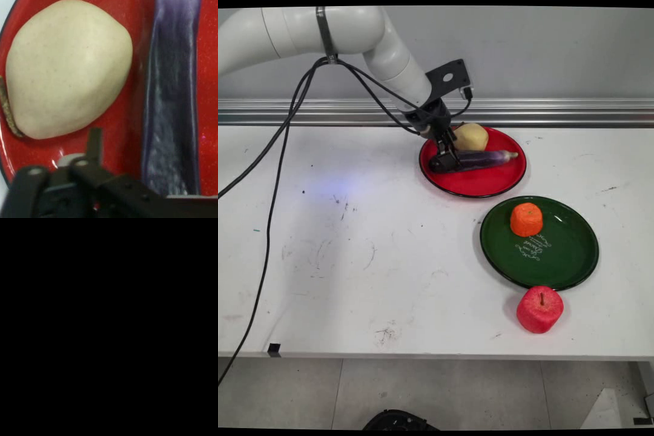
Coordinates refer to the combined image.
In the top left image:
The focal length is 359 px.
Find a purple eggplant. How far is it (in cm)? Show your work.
Position in the image: (174, 75)
Opposite edges: (148, 63), (196, 64)
Size in pixels = √((196 − 148)² + (64 − 63)²) = 48 px
Physical size ≈ 3.0 cm
Distance from the camera = focal length × physical size ÷ size in pixels = 359 × 3.0 ÷ 48 = 22.4 cm
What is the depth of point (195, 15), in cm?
22.5
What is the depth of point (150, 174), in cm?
21.3
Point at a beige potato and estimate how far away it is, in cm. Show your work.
Position in the image: (67, 84)
Opposite edges: (13, 118), (114, 18)
Size in pixels = √((114 − 13)² + (118 − 18)²) = 142 px
Physical size ≈ 8.7 cm
Distance from the camera = focal length × physical size ÷ size in pixels = 359 × 8.7 ÷ 142 = 22.0 cm
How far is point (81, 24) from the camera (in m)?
0.204
